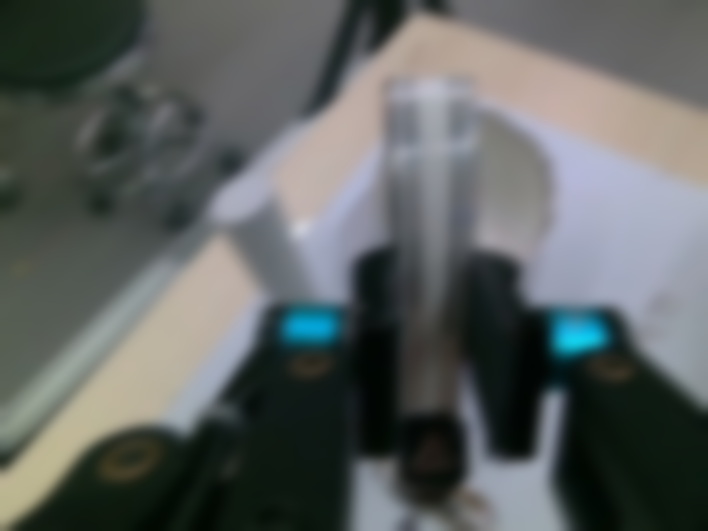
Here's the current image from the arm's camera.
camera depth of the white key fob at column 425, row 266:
9.2 cm.
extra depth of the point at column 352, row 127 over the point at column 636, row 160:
7.5 cm.
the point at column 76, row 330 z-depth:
112.4 cm.
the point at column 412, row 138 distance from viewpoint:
8.8 cm.
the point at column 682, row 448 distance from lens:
5.3 cm.
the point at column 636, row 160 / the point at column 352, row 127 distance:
28.4 cm.
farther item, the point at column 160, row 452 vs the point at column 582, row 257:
The point at column 582, row 257.
